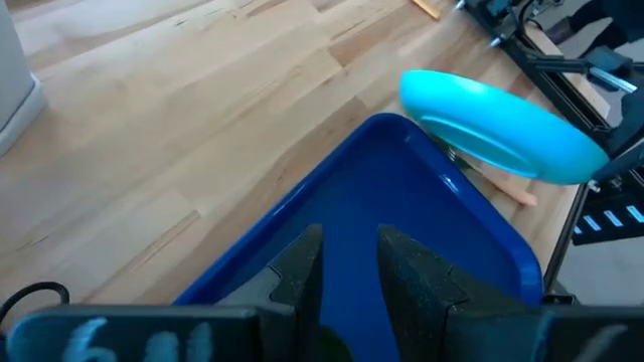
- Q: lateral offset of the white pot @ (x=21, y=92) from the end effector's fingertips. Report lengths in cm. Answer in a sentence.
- That's 28.1 centimeters to the left.
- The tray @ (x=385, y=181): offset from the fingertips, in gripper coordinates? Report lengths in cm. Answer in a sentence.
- It's 7.4 centimeters to the right, 9.7 centimeters down and 33.2 centimeters forward.
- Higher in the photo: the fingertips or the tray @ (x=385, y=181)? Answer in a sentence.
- The tray @ (x=385, y=181) is higher in the photo.
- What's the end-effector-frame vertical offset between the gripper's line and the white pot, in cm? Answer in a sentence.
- Offset is 3.4 centimeters up.
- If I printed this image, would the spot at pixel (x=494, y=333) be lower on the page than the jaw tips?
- Yes.
